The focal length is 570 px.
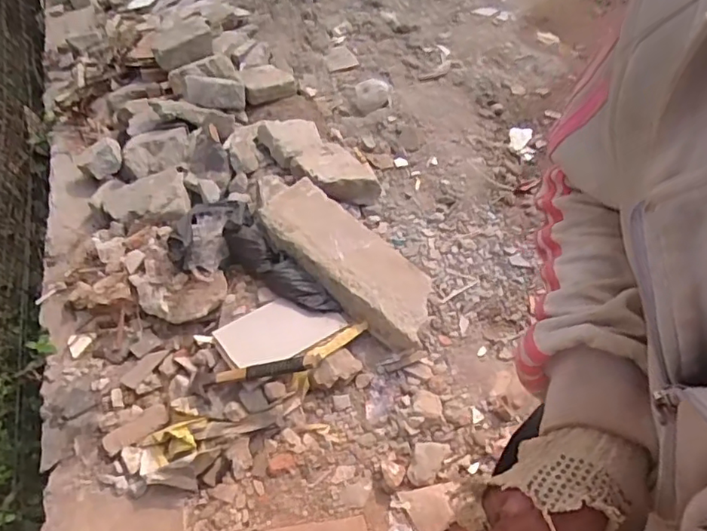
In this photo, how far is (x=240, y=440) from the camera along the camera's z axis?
4.862 feet

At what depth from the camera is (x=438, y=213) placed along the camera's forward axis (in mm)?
2011

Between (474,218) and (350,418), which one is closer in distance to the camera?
(350,418)

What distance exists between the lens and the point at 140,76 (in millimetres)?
2550

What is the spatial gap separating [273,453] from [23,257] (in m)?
1.666

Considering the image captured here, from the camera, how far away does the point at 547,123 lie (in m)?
2.382

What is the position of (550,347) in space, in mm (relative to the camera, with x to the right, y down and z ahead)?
(122, 51, 351)

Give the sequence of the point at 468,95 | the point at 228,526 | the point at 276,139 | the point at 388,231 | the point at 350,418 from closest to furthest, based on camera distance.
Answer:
1. the point at 228,526
2. the point at 350,418
3. the point at 388,231
4. the point at 276,139
5. the point at 468,95

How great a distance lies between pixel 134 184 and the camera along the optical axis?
6.756 feet

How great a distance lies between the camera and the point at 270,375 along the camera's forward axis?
1.513 meters

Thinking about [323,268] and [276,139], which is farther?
[276,139]

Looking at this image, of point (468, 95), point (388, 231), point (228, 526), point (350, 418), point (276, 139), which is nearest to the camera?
point (228, 526)

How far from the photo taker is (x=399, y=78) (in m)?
2.814

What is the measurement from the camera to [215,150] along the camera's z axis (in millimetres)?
2091

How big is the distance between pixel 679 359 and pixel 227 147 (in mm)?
2034

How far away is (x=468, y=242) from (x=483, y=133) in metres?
0.712

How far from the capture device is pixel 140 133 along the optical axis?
7.436 ft

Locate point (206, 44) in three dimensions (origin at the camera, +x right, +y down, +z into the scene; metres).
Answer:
(-0.687, -1.033, 2.663)

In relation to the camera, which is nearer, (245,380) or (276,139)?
(245,380)

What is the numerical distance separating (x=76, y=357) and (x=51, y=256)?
527 mm

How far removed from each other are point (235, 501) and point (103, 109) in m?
1.916

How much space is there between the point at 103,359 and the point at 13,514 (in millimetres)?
528

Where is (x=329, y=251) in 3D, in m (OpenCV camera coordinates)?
(-0.072, -0.042, 1.727)
